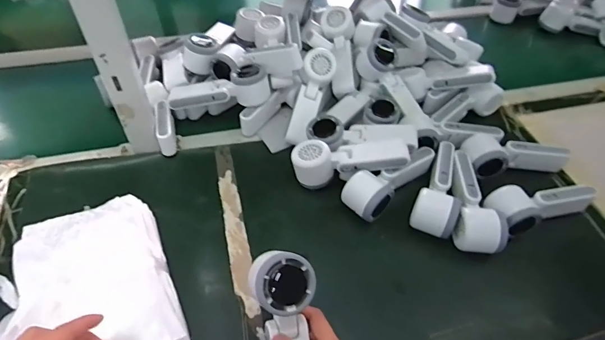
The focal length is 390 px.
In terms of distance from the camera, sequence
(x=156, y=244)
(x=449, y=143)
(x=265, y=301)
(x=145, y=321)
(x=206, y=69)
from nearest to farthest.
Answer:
1. (x=265, y=301)
2. (x=145, y=321)
3. (x=156, y=244)
4. (x=449, y=143)
5. (x=206, y=69)

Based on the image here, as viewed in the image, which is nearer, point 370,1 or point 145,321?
point 145,321

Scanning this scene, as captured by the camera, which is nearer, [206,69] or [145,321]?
[145,321]

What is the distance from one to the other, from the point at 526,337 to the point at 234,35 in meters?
0.692

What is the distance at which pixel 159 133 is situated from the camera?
586 millimetres

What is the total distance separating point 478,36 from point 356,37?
47.9 cm

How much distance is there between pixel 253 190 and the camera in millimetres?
588

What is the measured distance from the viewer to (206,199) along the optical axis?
1.865 feet

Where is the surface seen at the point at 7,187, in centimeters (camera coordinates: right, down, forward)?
(-43.1, 2.5, 56.3)

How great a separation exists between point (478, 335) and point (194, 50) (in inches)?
23.87

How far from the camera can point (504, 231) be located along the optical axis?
48.2 cm

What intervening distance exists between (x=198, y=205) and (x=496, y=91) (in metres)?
0.536

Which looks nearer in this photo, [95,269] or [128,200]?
[95,269]

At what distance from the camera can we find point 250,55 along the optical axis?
65.0 cm

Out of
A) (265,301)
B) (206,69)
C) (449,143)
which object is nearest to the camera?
(265,301)

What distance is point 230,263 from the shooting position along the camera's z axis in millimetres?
500

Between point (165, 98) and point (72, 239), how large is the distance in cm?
27.7

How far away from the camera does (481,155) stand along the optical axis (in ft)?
1.910

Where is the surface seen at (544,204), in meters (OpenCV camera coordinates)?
(0.336, 0.048, 0.535)

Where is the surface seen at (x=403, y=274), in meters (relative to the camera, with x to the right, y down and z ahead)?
(0.135, 0.139, 0.514)

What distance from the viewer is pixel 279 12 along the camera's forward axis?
0.786 meters

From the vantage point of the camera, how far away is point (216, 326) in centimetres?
45.2

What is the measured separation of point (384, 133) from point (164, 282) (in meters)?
0.369
